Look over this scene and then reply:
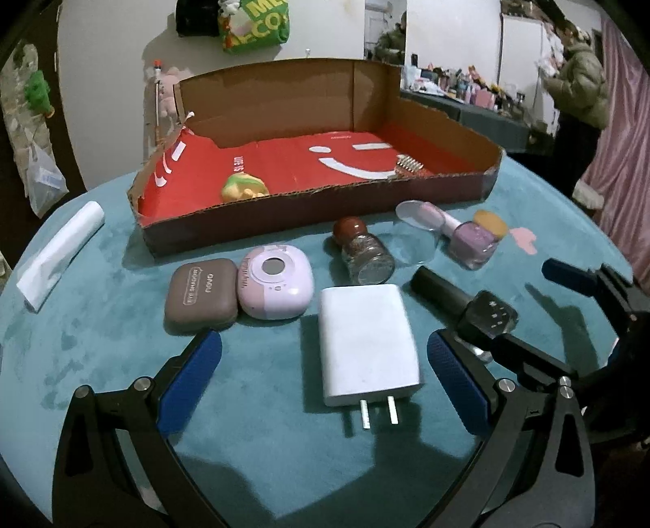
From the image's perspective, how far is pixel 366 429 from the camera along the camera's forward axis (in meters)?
0.097

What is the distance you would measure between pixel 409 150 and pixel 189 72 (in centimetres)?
119.8

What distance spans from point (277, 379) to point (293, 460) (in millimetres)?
44

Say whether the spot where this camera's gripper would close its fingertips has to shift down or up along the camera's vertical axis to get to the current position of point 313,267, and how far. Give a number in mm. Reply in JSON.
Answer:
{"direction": "up", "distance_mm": 29}

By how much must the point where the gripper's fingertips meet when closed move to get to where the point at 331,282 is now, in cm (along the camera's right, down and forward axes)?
(0.6, -1.9, 3.4)

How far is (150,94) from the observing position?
82.5 centimetres

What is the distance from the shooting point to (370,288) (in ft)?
0.426

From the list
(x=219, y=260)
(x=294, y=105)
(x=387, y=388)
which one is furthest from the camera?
(x=294, y=105)

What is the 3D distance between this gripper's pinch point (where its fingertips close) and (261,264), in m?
0.050

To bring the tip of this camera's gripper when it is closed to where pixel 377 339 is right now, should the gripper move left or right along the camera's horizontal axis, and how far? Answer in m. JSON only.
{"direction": "right", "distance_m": 0.025}

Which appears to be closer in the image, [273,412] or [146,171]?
[273,412]

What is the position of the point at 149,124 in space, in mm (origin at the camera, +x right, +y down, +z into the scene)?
(-902, -702, 929)

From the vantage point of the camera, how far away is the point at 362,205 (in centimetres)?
20.4

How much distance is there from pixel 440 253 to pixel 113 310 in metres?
0.263

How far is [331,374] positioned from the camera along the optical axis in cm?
9.8

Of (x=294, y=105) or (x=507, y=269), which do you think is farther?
(x=294, y=105)

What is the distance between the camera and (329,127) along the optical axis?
0.393m

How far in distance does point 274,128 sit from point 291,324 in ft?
1.134

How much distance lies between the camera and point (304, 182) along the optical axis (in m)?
0.259

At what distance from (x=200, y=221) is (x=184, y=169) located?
5.48 inches

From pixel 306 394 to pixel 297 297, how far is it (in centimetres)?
5.2

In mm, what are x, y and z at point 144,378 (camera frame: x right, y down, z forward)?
(-63, 42, 64)

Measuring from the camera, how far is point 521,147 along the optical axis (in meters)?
1.006

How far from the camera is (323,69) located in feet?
1.046

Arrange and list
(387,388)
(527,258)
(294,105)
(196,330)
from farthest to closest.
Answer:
(294,105) → (527,258) → (196,330) → (387,388)

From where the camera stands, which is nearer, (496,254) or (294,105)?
(496,254)

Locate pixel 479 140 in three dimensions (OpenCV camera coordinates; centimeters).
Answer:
(18.4, -13.9, 22.7)
